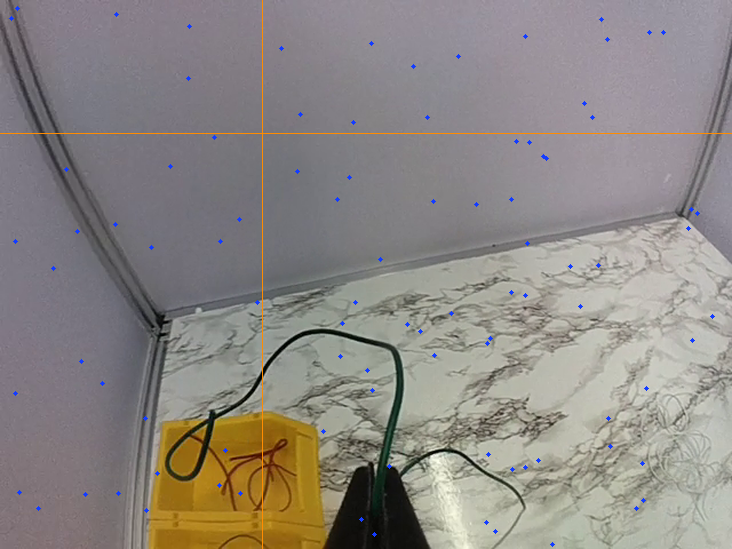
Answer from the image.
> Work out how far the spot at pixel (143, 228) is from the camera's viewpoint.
53.0 cm
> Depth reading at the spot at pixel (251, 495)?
38.8 cm
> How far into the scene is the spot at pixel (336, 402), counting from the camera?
48.1 cm
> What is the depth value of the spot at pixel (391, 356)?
52.3 cm
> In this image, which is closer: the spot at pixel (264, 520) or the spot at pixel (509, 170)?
the spot at pixel (264, 520)
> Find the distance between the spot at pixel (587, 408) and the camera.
42.8 cm
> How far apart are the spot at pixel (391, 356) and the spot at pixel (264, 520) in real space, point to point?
28.0 cm
